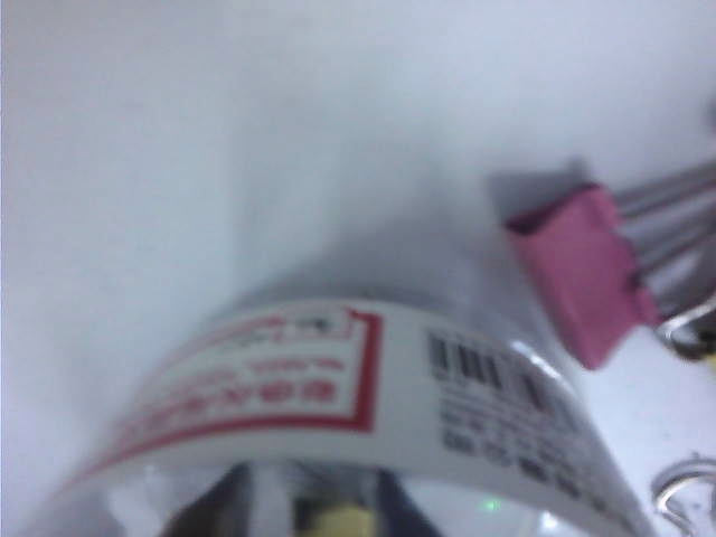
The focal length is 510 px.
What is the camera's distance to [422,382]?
8.0 cm

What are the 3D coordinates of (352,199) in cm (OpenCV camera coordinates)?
(-0.2, -1.2, 8.7)

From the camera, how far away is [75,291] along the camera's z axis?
0.10 m

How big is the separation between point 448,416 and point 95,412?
77 millimetres

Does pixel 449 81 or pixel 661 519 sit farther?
pixel 661 519

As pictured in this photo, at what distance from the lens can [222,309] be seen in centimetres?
9.7

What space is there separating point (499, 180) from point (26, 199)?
84 millimetres

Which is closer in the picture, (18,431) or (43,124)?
(43,124)

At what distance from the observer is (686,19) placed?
7.5cm

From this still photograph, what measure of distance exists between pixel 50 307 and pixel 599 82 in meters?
0.11

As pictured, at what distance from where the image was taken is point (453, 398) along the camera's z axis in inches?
3.12

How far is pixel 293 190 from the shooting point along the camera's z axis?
8.8 cm

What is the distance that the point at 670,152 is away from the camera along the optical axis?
8.0cm

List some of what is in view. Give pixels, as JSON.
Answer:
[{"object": "yellow clip", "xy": [331, 521]}]

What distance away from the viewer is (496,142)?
8.2 cm

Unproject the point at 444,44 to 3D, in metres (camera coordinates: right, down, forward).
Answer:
(0.012, -0.034, 0.078)

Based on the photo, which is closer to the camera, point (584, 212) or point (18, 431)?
point (584, 212)

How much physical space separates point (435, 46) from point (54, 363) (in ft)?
0.31
